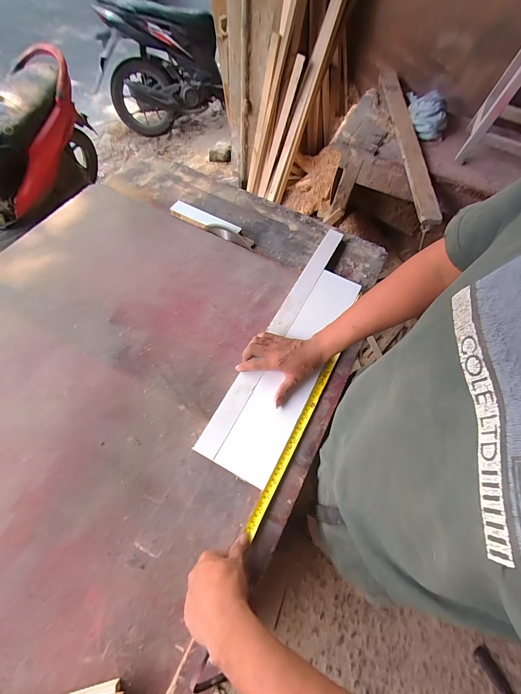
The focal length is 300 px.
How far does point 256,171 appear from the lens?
1.84 meters

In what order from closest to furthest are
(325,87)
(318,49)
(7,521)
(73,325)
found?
1. (7,521)
2. (73,325)
3. (318,49)
4. (325,87)

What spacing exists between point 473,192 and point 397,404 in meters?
1.36

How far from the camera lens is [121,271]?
0.74 metres

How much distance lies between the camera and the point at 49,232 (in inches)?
31.76

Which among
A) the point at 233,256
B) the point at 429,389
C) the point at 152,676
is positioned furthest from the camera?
the point at 233,256

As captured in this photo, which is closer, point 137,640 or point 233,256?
point 137,640

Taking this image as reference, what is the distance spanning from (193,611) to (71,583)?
0.22 m

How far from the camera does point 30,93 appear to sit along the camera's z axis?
68.53 inches

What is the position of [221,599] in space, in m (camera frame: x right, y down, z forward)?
(-0.042, 0.280, 0.336)

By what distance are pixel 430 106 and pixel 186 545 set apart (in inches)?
67.25

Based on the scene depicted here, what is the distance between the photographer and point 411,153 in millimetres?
1237

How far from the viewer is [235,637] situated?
30.6cm

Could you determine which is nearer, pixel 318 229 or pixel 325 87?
pixel 318 229

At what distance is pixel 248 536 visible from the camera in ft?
1.54

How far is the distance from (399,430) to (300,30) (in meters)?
1.51

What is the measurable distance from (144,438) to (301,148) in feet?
6.07

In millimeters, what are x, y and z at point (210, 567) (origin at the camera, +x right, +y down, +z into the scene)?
(-63, 278, 382)

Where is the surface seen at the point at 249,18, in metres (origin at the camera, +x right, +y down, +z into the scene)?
(-0.051, -1.627, 1.514)

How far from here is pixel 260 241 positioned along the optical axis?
80.4 centimetres

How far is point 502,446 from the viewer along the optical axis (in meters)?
0.19

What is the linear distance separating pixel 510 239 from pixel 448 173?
127.9cm

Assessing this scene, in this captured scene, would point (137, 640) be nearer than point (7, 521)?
Yes
